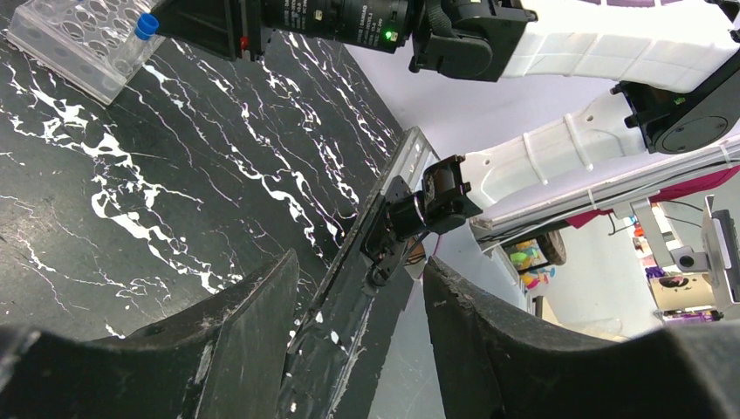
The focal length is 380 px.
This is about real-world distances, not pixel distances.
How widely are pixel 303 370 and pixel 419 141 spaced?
0.531m

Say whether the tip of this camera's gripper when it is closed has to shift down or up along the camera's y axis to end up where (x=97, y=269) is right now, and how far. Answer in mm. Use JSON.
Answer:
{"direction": "down", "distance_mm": 22}

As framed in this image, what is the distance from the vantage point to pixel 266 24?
0.286 meters

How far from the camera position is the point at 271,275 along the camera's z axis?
11.4 cm

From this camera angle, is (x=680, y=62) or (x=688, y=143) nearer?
(x=680, y=62)

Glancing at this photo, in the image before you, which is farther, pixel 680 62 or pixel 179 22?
pixel 680 62

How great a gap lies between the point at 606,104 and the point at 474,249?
0.469 m

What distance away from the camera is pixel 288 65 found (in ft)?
1.761

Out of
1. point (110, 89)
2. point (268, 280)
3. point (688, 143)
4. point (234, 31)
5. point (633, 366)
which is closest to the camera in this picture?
point (633, 366)

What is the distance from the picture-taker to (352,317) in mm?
458

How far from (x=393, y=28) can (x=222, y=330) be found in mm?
264

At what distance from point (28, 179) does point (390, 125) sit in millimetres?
562

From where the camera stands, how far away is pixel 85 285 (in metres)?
0.262

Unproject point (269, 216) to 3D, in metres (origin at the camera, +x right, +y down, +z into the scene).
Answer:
(-0.103, 0.004, 0.412)

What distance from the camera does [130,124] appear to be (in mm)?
327

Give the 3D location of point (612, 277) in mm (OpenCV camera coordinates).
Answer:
(1646, 423, 2470)

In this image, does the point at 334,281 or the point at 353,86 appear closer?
the point at 334,281

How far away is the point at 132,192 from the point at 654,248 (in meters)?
0.925

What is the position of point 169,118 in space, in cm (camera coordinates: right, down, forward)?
(-18.6, -9.1, 36.0)

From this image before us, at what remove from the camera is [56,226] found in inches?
10.26

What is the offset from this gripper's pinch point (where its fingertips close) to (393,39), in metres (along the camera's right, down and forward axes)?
(0.025, -0.151, 0.136)

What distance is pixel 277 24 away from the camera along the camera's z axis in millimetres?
286

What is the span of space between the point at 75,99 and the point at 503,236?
2.598 ft

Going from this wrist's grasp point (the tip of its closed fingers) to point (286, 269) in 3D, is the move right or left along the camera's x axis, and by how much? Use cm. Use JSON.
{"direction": "left", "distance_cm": 2.4}

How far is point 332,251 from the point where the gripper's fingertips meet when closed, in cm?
32.7

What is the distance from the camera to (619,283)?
243.2cm

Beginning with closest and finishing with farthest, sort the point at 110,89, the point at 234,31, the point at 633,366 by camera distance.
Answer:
the point at 633,366 < the point at 234,31 < the point at 110,89
